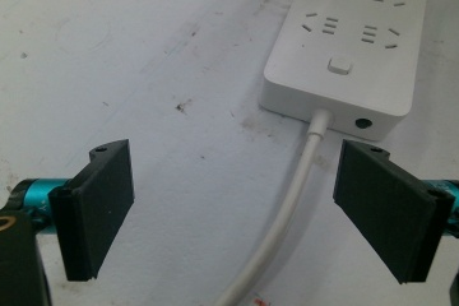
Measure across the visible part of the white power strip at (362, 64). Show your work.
Actual size ~ 8.7 cm
Opposite edges: (272, 52), (414, 72)
Size in pixels = sqrt((414 - 272)**2 + (72 - 52)**2) = 143 px
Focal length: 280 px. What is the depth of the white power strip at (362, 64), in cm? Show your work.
Distance from the camera = focal length * actual size / size in pixels = 280 * 8.7 / 143 = 17.0 cm
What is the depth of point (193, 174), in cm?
17.3
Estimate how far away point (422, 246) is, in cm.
6.8
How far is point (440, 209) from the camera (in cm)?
6.5
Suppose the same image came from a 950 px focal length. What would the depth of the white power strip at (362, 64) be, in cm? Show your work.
Distance from the camera = focal length * actual size / size in pixels = 950 * 8.7 / 143 = 57.8 cm
